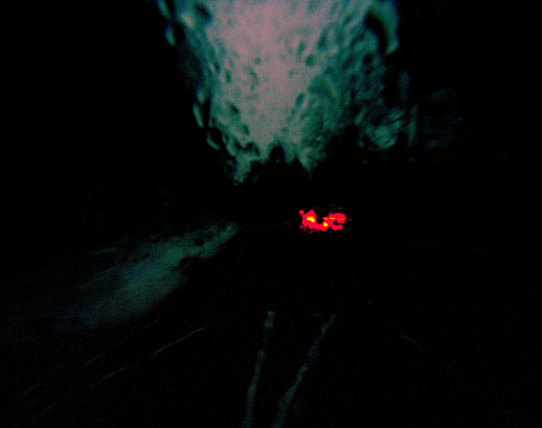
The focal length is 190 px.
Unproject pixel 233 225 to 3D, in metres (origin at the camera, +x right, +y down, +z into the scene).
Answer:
(-5.71, 1.37, 28.02)

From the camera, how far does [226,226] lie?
21387 mm

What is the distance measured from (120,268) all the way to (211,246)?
538 centimetres

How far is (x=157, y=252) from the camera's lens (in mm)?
6096

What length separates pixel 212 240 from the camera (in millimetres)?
11377

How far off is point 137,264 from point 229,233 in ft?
36.1

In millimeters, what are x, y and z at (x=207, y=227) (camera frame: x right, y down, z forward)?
(-4763, 808, 14118)

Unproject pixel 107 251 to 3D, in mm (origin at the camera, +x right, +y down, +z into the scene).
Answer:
(-4050, 878, 4692)

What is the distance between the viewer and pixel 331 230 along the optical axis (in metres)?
8.03

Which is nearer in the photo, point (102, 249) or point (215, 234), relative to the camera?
point (102, 249)

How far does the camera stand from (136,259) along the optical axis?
5161 mm

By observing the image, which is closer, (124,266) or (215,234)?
(124,266)

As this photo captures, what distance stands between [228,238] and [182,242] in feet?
15.9

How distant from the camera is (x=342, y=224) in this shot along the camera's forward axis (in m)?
8.03

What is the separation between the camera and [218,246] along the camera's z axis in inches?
390

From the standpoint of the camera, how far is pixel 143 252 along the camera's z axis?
561 cm

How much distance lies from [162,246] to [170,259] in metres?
0.81

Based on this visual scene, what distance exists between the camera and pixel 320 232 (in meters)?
8.05

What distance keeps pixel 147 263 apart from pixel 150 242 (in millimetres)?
1304

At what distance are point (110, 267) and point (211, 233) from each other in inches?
341
